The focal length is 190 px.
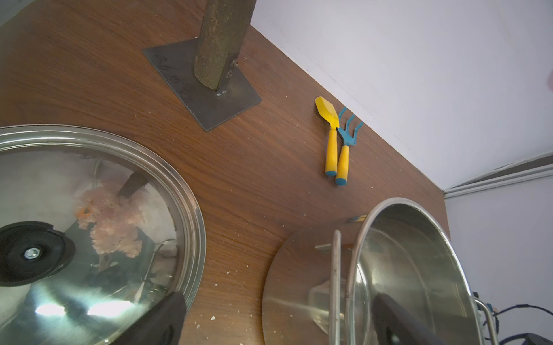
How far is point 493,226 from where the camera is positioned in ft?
2.234

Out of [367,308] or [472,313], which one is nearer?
[472,313]

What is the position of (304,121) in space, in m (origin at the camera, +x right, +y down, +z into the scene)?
(0.072, -0.138, 0.487)

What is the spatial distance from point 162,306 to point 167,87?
34.3 cm

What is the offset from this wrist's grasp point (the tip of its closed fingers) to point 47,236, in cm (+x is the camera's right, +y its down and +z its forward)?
(-19.6, -0.6, 7.0)

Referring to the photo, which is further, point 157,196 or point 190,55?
point 190,55

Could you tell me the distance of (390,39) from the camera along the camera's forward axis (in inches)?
17.73

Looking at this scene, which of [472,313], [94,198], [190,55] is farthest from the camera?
[190,55]

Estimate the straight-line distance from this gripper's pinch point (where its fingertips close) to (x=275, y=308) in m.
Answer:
0.194

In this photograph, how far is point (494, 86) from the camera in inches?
18.93

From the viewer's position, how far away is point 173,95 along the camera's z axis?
32.7 centimetres

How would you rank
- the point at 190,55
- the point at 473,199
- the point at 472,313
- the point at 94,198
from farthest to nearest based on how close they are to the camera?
the point at 473,199, the point at 190,55, the point at 472,313, the point at 94,198

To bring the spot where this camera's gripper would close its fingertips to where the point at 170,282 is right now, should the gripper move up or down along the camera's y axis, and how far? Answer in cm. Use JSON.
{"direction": "down", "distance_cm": 7.1}

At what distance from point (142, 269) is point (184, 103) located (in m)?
0.243

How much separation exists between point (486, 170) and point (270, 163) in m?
0.848

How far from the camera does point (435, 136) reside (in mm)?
628

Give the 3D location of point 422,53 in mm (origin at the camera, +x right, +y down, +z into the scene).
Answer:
(347, -284, 460)

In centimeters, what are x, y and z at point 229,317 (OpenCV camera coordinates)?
(-6.4, 17.7, 26.6)

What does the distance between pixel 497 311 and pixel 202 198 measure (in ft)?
3.010

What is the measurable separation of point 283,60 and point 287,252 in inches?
18.56

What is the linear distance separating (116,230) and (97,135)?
11.9cm

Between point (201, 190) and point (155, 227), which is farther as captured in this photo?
point (201, 190)

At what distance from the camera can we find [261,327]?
0.941 ft

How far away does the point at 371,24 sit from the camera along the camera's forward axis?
0.436 metres

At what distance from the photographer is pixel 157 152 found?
0.935ft

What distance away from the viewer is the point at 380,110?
590 mm

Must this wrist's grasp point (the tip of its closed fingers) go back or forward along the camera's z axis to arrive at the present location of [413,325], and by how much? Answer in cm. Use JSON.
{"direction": "back", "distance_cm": 2.5}
